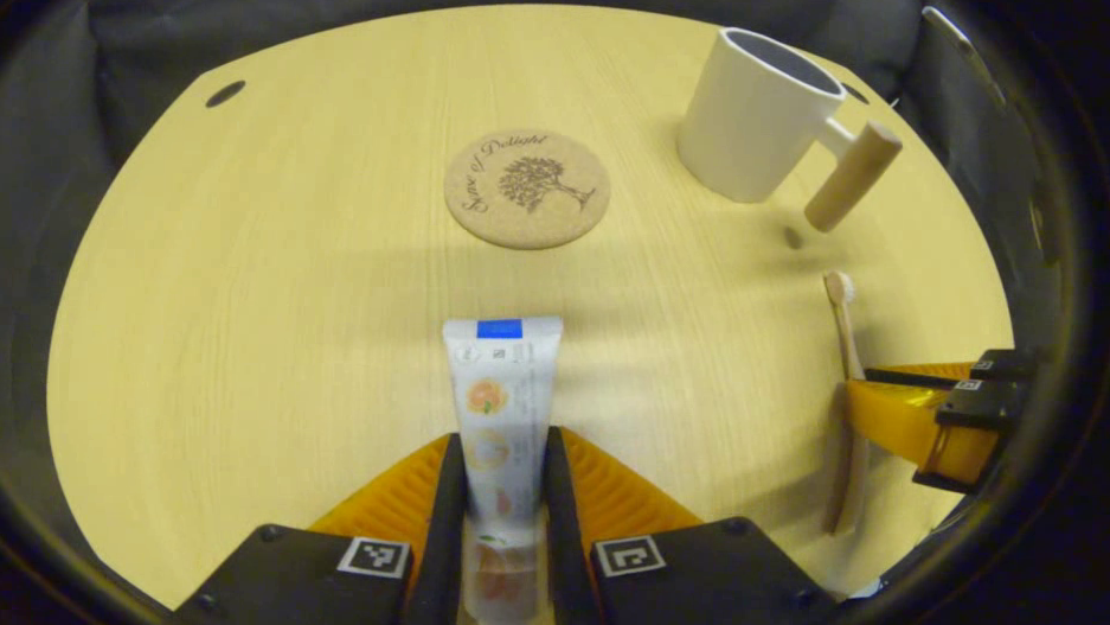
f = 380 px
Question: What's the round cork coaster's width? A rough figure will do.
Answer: 10 cm.

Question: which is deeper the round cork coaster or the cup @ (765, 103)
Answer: The round cork coaster.

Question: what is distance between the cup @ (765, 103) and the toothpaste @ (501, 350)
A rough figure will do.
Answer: 20 cm.

